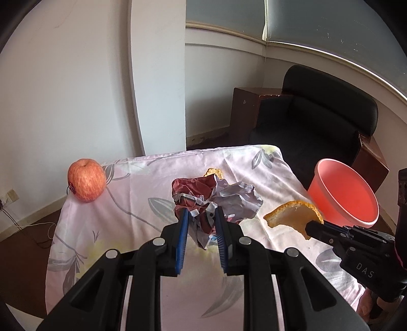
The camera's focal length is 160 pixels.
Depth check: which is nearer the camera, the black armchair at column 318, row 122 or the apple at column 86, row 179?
apple
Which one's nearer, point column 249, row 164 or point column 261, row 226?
point column 261, row 226
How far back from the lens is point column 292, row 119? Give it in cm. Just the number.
95.2
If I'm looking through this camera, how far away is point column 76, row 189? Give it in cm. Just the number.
20.9
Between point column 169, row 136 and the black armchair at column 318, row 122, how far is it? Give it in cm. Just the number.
98.6
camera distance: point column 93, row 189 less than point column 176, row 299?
No
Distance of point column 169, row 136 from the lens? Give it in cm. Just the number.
87.4
